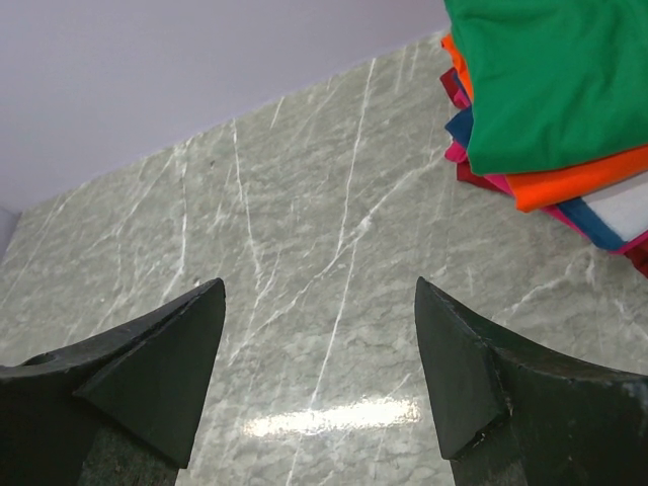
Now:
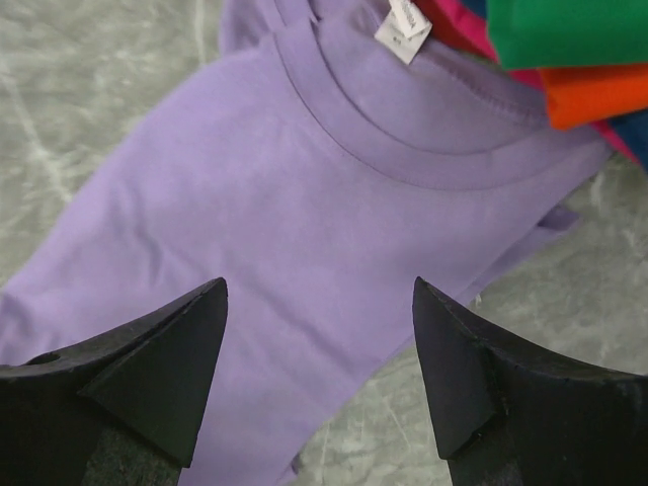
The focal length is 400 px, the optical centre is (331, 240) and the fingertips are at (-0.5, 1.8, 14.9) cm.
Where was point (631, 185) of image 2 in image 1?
[616, 270]
